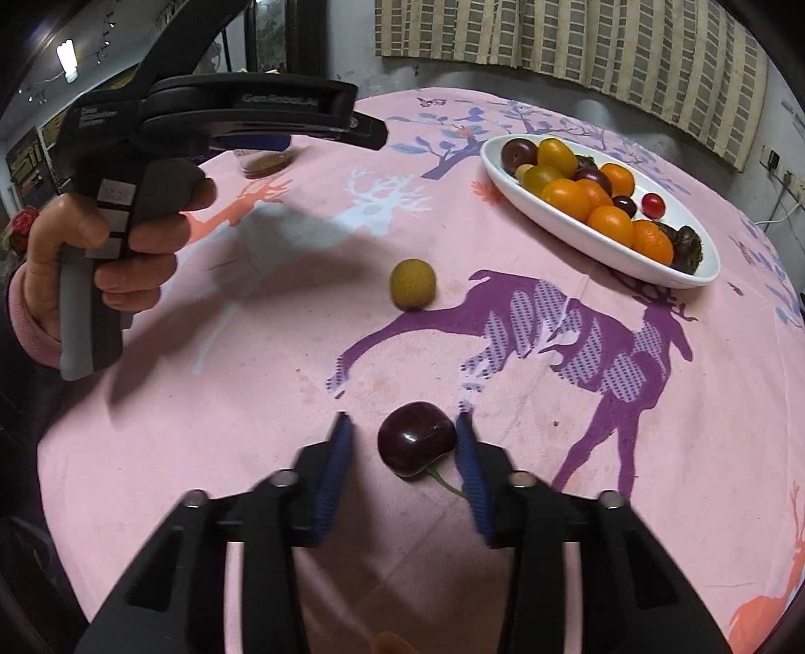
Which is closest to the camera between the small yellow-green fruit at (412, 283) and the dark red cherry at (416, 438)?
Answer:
The dark red cherry
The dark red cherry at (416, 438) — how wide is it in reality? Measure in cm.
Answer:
2.9 centimeters
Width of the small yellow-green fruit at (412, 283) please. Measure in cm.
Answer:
2.5 centimeters
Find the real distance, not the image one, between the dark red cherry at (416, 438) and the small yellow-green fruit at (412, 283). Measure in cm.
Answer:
8.2 centimeters
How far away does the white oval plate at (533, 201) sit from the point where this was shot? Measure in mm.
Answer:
176 millimeters
